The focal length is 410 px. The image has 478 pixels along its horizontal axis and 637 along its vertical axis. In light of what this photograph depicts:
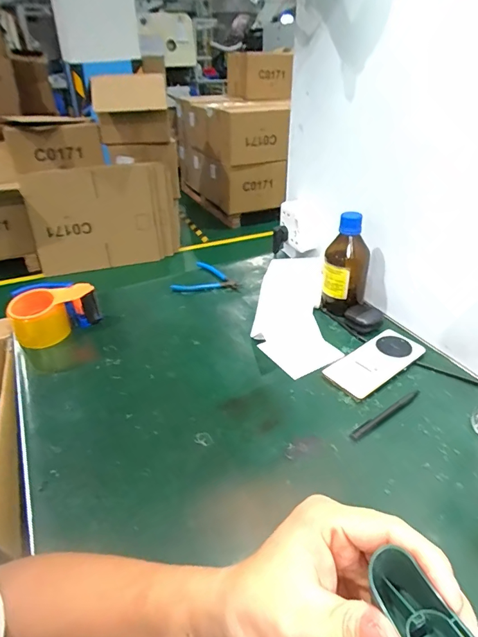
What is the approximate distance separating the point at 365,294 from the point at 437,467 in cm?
36.6

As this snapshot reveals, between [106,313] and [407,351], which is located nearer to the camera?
[407,351]

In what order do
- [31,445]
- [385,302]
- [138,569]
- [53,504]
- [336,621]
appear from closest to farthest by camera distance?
[336,621]
[138,569]
[53,504]
[31,445]
[385,302]

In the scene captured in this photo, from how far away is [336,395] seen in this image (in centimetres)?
59.6

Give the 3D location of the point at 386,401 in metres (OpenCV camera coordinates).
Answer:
(0.209, 0.118, 0.581)

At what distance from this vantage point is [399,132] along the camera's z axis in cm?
68.8

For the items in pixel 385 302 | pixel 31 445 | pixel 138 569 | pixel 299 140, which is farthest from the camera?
pixel 299 140

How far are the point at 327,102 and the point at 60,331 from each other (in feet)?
2.129

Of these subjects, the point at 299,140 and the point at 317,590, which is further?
the point at 299,140

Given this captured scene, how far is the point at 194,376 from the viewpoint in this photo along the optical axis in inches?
25.07

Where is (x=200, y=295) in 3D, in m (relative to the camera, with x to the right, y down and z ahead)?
(-0.082, -0.049, 0.861)

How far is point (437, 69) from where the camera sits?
1.995 ft

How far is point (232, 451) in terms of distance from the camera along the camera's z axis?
52.1 cm

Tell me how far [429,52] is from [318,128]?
0.807 ft

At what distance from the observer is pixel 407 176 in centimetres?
70.2

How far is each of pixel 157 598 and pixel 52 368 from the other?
50.1 cm

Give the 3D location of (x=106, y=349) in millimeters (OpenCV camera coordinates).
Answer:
(-223, 52, 690)

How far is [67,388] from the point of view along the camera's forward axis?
0.628 metres

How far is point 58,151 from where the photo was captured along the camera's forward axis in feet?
7.279

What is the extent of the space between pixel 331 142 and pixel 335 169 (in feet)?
0.168

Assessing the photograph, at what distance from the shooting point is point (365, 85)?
694 millimetres

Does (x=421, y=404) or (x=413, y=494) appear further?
(x=421, y=404)

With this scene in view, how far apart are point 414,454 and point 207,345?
367mm
